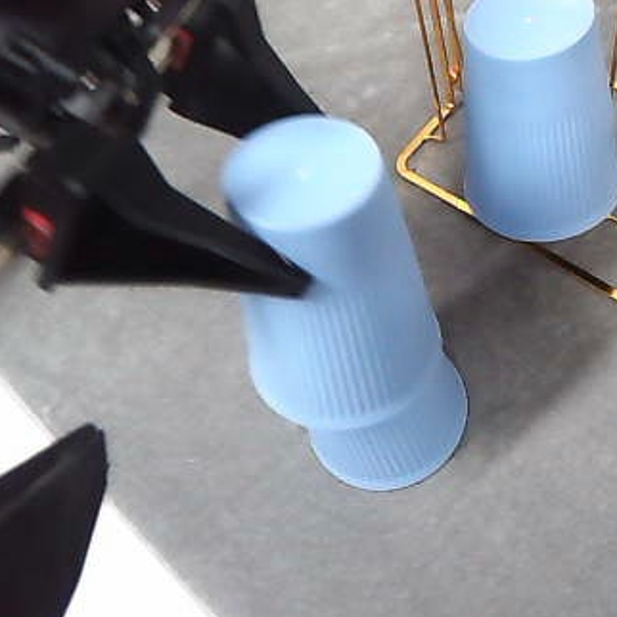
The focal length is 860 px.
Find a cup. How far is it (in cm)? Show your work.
Position in the image: (543, 159)
Edges: (464, 110), (612, 106)
Size in the image = sqrt((612 - 464)^2 + (110 - 106)^2) = 148 px
Real size ≈ 6.7 cm
Depth = focal length * real size / size in the image = 860 * 6.7 / 148 = 38.9 cm
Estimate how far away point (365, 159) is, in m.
0.287
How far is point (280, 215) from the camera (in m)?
0.281
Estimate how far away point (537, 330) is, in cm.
44.9
